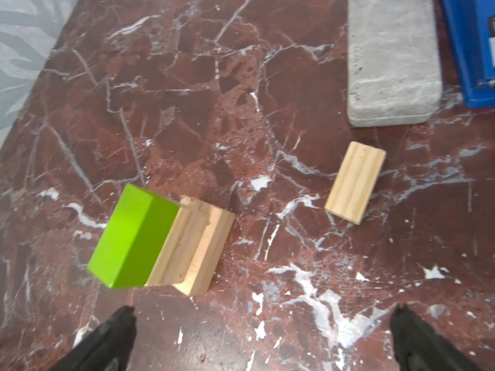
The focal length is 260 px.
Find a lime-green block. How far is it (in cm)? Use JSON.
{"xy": [144, 215], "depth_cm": 17.2}
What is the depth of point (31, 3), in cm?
55.0
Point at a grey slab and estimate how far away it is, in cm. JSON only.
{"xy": [395, 76], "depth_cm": 20.3}
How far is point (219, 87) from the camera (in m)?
0.321
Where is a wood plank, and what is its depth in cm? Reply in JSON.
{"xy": [347, 202], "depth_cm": 21.0}
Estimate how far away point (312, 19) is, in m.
0.295
